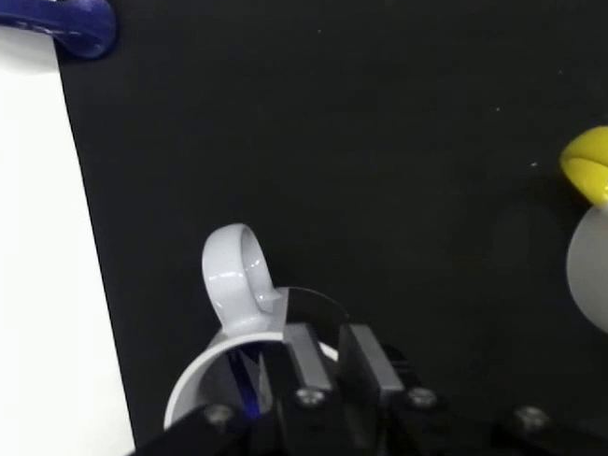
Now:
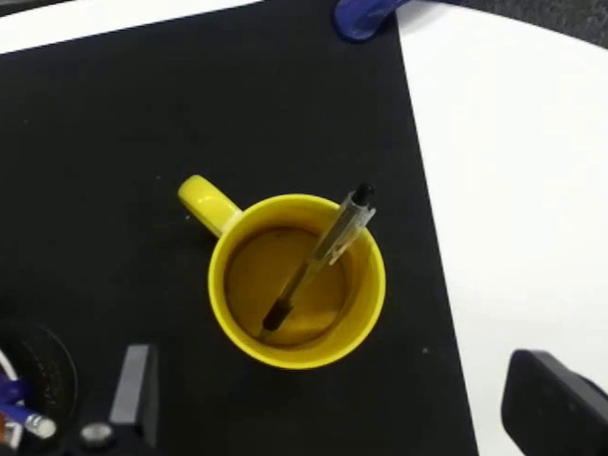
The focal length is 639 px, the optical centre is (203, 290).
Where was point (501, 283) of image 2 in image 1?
out of view
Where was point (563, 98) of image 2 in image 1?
out of view
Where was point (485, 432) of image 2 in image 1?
out of view
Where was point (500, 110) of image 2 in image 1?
out of view
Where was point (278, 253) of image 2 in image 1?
out of view
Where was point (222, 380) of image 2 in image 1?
[558, 371]
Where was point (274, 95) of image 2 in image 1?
out of view
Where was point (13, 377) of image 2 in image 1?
hidden
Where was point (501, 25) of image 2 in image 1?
out of view
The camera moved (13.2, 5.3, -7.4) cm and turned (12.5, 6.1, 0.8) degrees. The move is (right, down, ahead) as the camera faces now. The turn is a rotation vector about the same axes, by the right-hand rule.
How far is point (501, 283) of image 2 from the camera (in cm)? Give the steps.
Same point in image 1: out of view, so can't triangulate
Depth by eye: about 38.5 cm
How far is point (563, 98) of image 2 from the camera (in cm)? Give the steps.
Same point in image 1: out of view, so can't triangulate
Depth by eye: about 38.4 cm
